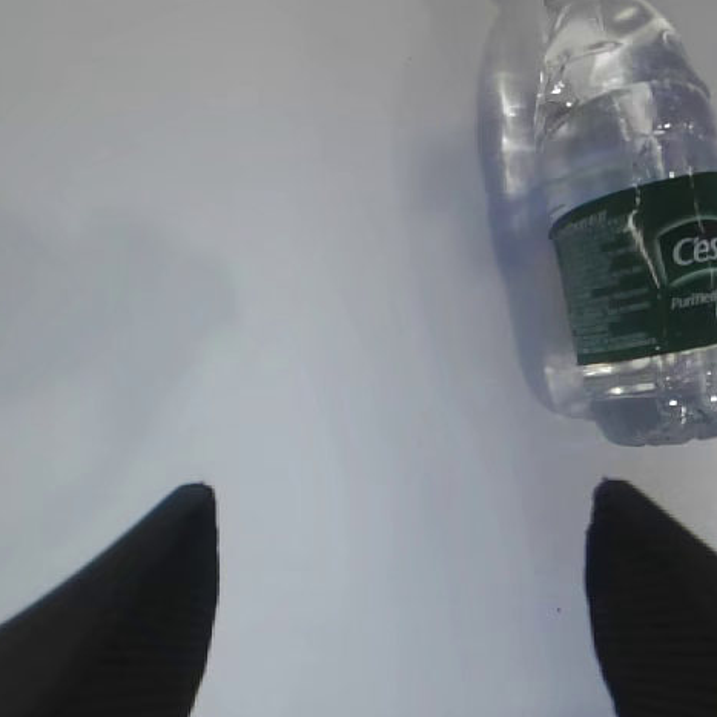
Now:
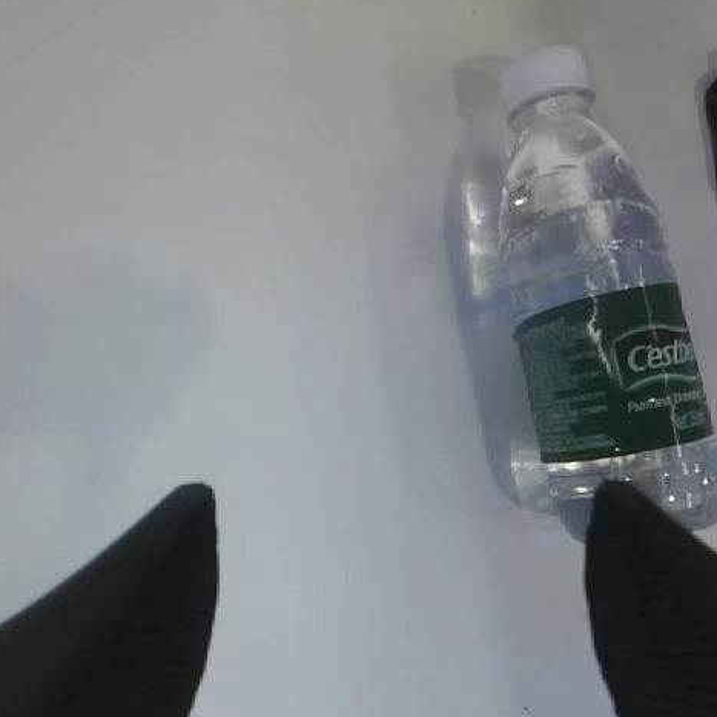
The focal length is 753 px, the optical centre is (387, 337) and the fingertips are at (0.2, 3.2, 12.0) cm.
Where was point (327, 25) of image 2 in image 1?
out of view
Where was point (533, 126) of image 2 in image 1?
[573, 4]
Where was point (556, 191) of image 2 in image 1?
[598, 73]
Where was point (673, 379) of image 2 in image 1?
out of view
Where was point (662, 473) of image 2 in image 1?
[704, 372]
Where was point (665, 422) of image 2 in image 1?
[710, 319]
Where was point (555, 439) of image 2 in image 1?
[592, 340]
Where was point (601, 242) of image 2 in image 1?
[645, 128]
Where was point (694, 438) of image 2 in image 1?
out of view
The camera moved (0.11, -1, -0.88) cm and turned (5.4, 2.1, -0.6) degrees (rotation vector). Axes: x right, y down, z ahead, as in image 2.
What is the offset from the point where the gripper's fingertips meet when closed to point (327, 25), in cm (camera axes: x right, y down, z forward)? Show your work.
In image 1: out of view, so can't triangulate
Depth ≈ 31.8 cm
Right of the camera = (x − centre x) × depth / focal length = (327 − 387) × 31.8 / 753 = -2.5 cm
Down from the camera = (y − centre y) × depth / focal length = (25 − 337) × 31.8 / 753 = -13.2 cm
Offset = (right, down, depth) − fingertips = (-2.5, -13.2, 31.8) − (0.2, 3.2, 12.0) = (-2.7, -16.4, 19.8) cm
Between the fingers? no
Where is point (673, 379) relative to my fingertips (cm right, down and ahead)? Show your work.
In image 1: out of view, so can't triangulate
Depth ≈ 25.1 cm
Right of the camera = (x − centre x) × depth / focal length = (673 − 387) × 25.1 / 753 = 9.5 cm
Down from the camera = (y − centre y) × depth / focal length = (379 − 337) × 25.1 / 753 = 1.4 cm
Offset = (right, down, depth) − fingertips = (9.5, 1.4, 25.1) − (0.2, 3.2, 12.0) = (9.3, -1.8, 13.1) cm
Between the fingers? no
